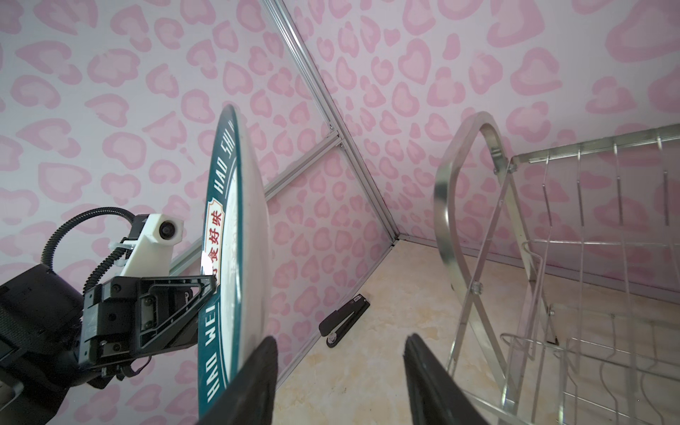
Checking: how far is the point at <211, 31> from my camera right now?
about 56 cm

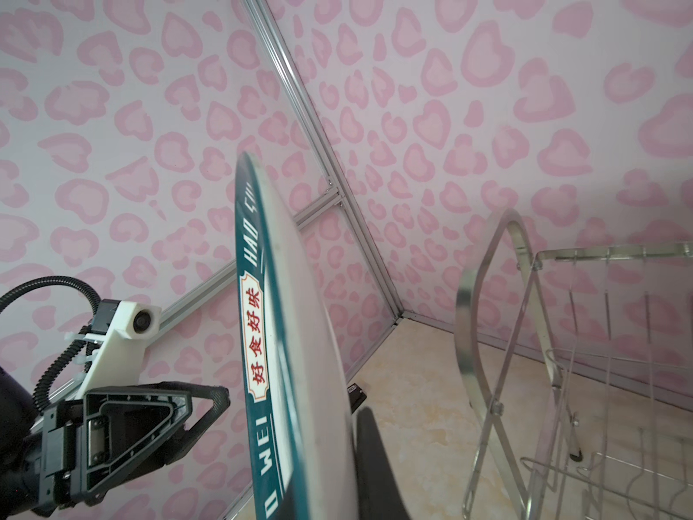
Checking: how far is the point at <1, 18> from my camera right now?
about 42 cm

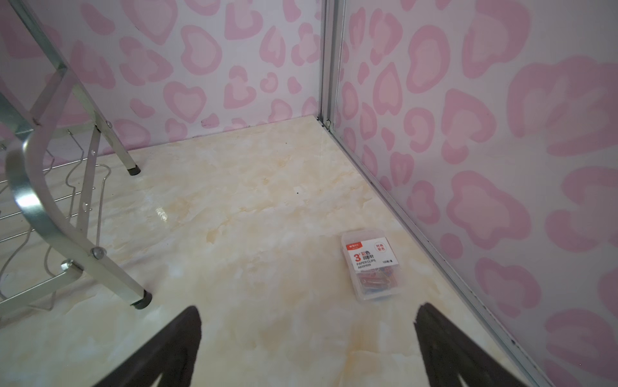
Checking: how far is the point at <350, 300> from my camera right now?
about 23 cm

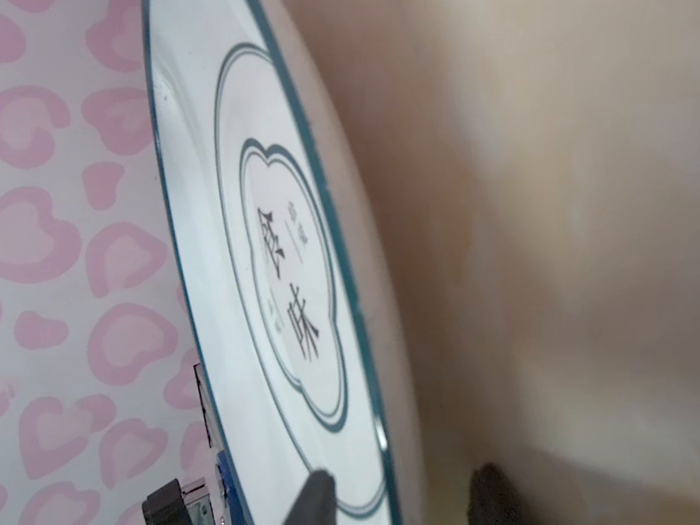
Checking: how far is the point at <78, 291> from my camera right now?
about 48 cm

